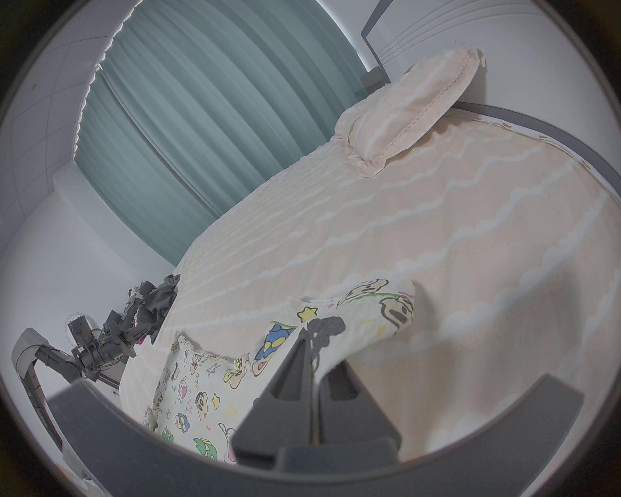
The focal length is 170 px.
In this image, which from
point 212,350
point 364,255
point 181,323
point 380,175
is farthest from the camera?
point 181,323

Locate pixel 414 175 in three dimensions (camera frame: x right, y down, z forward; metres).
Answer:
(0.176, -0.125, 0.241)

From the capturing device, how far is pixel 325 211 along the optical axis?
0.320 m

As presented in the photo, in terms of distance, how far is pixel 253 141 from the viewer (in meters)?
1.115

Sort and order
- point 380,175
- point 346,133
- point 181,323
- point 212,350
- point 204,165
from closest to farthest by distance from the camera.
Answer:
1. point 212,350
2. point 380,175
3. point 181,323
4. point 346,133
5. point 204,165

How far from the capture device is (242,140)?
1.104 metres

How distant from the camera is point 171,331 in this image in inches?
16.11

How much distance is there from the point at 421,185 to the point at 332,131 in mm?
1161

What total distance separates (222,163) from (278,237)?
128.8 centimetres

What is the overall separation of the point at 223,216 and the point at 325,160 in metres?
0.935

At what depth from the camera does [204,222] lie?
1.607 m

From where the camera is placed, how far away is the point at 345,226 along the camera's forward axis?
0.830 ft

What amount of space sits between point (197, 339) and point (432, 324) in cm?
41.3

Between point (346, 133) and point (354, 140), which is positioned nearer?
point (354, 140)

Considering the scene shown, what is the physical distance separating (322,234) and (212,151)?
144.2 cm

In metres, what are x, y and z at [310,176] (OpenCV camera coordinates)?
(0.003, -0.246, 0.541)

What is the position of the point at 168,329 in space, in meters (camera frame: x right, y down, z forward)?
(-0.496, 0.281, 0.437)

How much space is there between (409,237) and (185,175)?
5.964ft

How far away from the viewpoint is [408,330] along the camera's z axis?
4.69 inches

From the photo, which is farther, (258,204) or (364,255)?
(258,204)

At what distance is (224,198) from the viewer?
1444 millimetres

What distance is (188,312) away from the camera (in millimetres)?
416

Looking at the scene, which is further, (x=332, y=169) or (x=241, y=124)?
(x=241, y=124)
